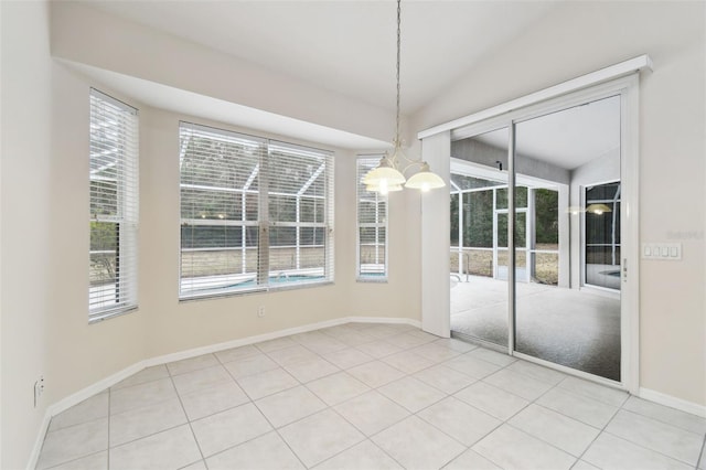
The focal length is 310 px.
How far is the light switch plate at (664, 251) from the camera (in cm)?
238.9
